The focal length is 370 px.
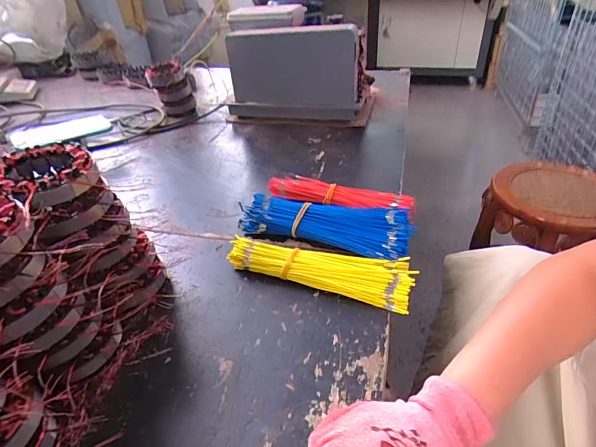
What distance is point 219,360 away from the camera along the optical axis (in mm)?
407

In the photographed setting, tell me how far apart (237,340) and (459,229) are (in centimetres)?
122.0

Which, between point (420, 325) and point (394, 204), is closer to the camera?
point (394, 204)

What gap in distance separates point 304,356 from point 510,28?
247.5 cm

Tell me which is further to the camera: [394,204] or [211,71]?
[211,71]

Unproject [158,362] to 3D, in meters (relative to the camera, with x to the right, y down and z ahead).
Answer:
(-0.148, 0.149, 0.413)

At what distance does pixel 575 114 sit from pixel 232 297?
1.29 meters

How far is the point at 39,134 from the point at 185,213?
37.3cm

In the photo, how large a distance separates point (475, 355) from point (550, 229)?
0.69 metres

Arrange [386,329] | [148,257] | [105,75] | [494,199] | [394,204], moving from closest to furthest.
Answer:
[386,329] → [148,257] → [394,204] → [494,199] → [105,75]

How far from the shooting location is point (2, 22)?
1.38m

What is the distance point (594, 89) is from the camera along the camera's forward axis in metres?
1.06

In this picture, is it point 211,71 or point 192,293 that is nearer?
point 192,293

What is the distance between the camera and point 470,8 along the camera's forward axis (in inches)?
87.03

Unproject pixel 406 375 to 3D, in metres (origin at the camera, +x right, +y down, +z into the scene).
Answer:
(0.279, 0.392, 0.945)

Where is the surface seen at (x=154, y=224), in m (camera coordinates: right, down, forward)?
(-0.225, 0.001, 0.611)

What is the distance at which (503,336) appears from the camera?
0.978 ft

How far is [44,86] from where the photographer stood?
1.27 meters

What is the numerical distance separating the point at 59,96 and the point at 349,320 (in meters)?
1.20

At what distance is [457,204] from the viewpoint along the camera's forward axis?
5.030 ft

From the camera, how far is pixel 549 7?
1657 mm

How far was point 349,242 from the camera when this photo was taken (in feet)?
1.67

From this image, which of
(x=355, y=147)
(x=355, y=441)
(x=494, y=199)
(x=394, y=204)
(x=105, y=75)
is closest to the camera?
(x=355, y=441)
